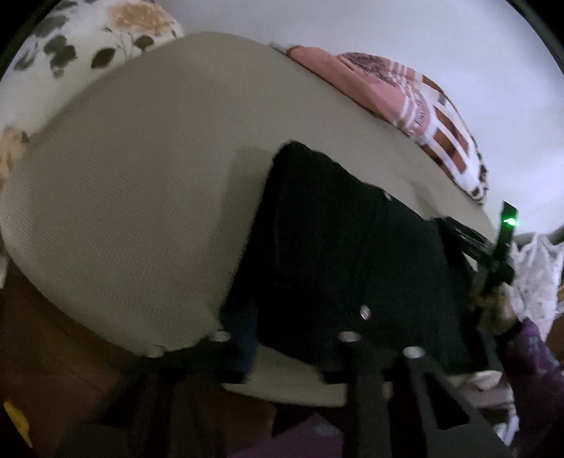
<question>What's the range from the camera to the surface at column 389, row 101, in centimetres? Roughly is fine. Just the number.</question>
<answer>34</answer>
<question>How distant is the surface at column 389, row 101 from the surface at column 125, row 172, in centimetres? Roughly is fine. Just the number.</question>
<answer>47</answer>
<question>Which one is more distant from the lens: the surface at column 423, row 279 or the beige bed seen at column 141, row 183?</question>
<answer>surface at column 423, row 279</answer>
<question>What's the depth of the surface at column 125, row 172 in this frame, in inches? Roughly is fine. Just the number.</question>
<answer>6</answer>
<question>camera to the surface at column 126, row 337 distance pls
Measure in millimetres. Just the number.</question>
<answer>112</answer>
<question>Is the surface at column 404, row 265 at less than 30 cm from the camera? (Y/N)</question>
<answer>Y</answer>
